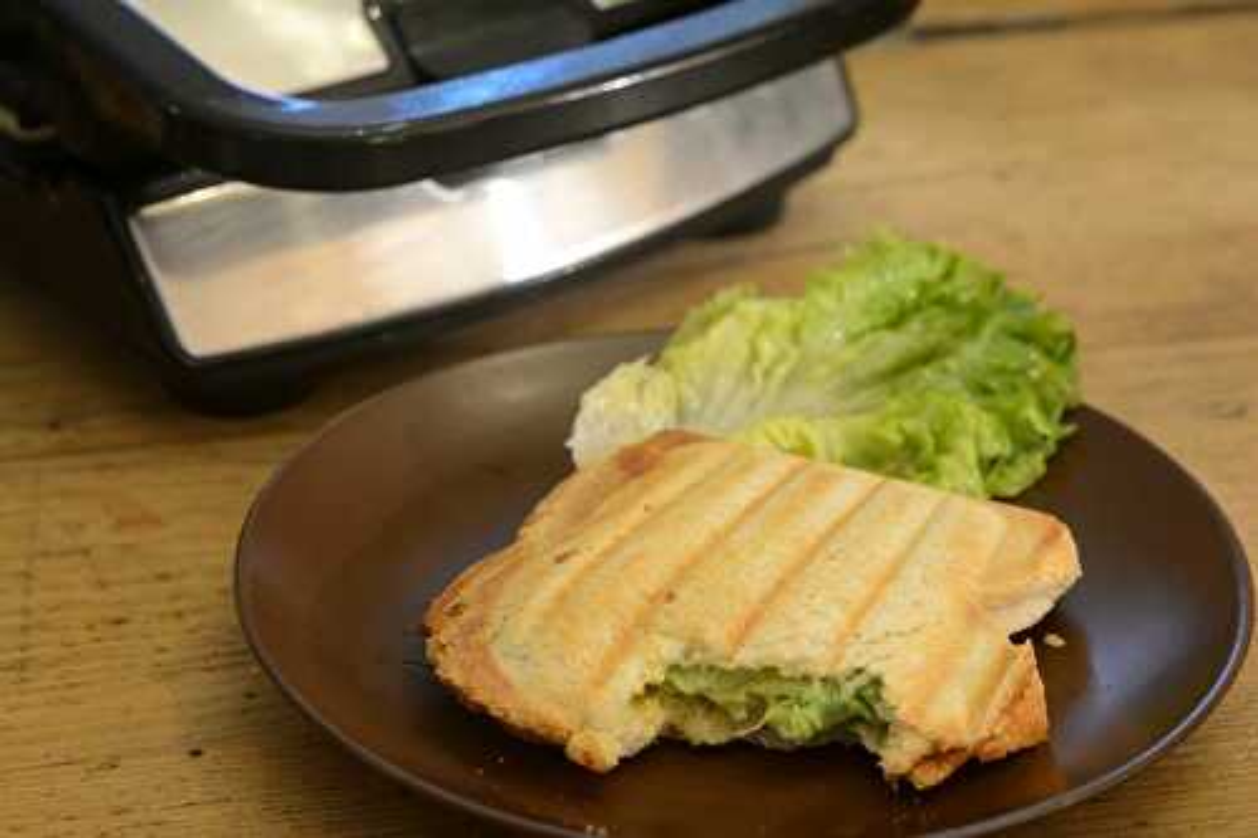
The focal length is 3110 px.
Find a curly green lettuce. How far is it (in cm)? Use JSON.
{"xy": [861, 371], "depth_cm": 83.7}
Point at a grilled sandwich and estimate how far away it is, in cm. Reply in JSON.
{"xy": [758, 612], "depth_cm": 68.8}
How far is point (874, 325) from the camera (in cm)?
84.3
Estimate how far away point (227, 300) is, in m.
0.834
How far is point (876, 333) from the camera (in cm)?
84.2
